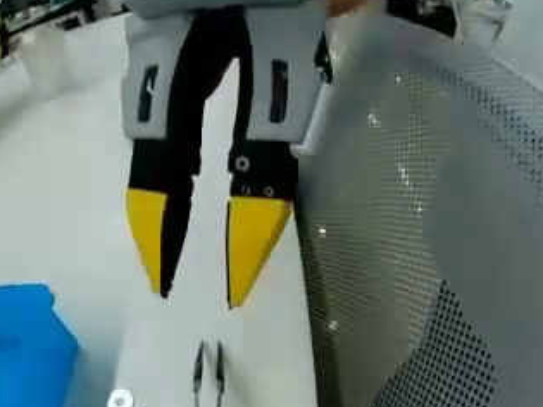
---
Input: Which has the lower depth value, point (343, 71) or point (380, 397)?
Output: point (380, 397)
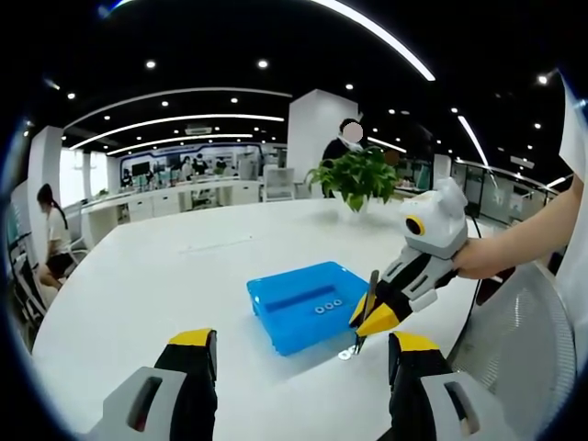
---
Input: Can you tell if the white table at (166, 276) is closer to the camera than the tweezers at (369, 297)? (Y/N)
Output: N
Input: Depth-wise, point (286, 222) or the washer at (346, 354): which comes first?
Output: washer at (346, 354)
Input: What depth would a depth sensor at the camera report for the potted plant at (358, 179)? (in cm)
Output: 66.3
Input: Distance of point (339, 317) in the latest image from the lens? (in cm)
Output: 23.9
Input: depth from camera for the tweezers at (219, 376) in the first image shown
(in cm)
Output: 18.7
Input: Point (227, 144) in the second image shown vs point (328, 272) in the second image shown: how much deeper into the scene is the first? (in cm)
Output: 405.6
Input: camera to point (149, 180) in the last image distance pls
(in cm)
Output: 384.6
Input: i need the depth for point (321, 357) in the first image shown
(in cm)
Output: 22.9
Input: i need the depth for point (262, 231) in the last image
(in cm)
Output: 67.4
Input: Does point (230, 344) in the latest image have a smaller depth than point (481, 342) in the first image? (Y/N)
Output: N
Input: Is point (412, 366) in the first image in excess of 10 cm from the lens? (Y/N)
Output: Y
